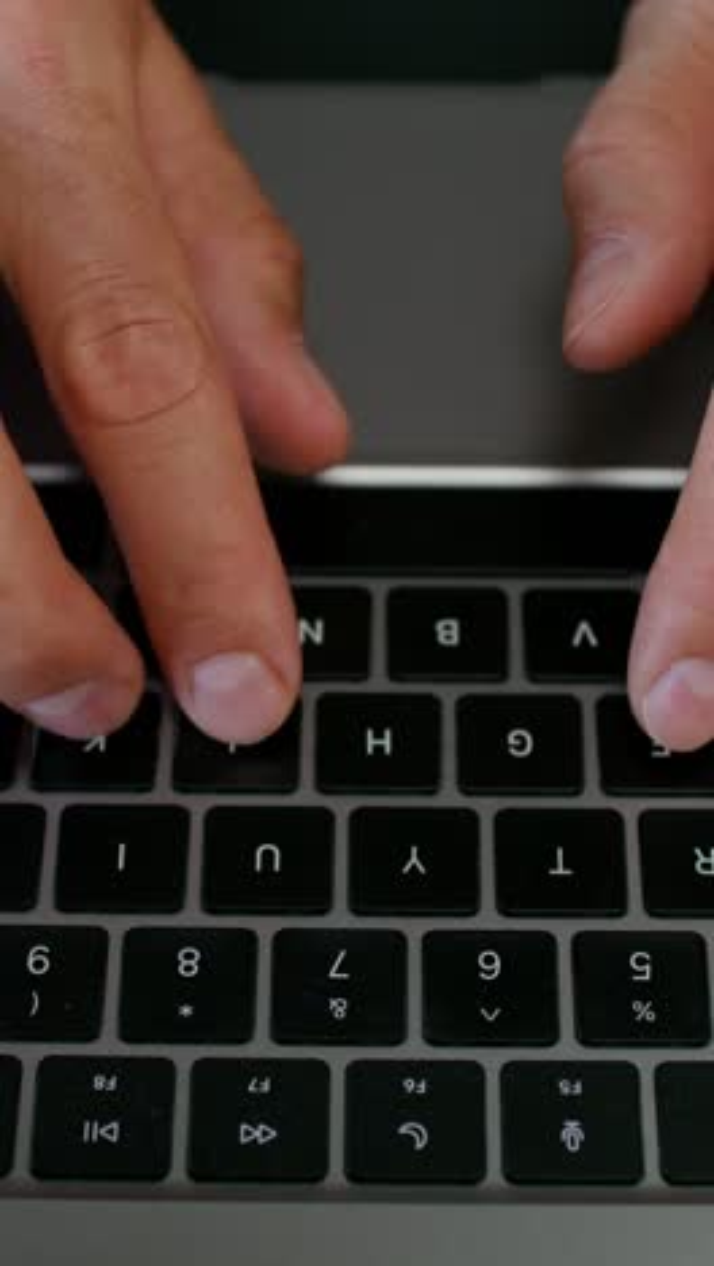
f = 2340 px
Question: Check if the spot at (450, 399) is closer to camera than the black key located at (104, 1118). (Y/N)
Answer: N

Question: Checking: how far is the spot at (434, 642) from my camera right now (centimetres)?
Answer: 29.4

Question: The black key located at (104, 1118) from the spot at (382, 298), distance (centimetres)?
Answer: 11.7

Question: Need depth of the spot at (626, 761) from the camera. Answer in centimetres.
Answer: 28.8

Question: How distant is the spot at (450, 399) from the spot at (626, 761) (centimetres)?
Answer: 5.5

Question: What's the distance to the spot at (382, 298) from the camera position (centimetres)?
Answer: 31.7

